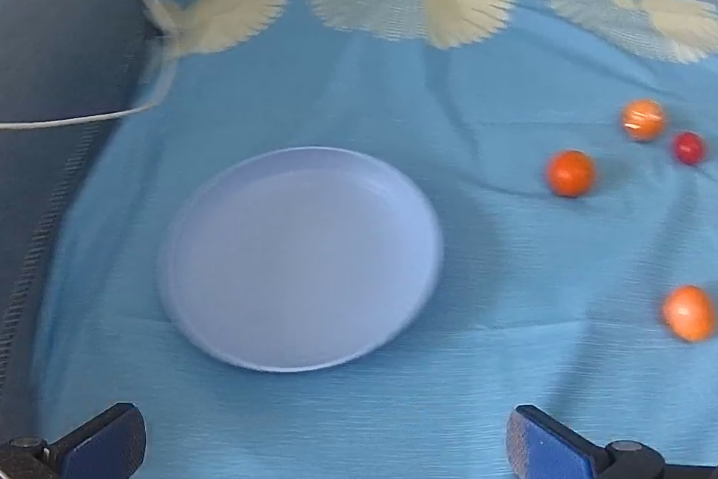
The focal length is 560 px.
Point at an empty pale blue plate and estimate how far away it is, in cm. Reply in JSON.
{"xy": [299, 258], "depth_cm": 41.0}
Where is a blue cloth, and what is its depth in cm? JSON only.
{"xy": [493, 373], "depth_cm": 34.6}
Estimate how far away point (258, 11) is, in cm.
62.3
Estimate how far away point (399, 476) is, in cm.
31.9
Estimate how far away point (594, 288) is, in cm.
36.9
